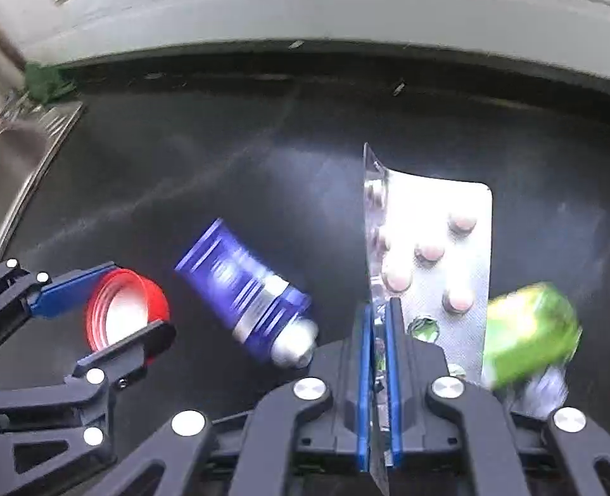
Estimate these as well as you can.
[request] Estimate the distance that separates the point at x=366, y=340 and the point at x=115, y=214. Measure in millimetres. Format: JSON
[reply] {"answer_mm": 378}
[request] How far apart, point to point, are the point at x=245, y=238 and the point at x=432, y=495? Measure in millimetres. Format: JSON
[reply] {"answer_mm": 242}
[request] Depth of the point at x=188, y=60 from the viewer? Measure in millimetres. Format: JSON
[reply] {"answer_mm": 437}
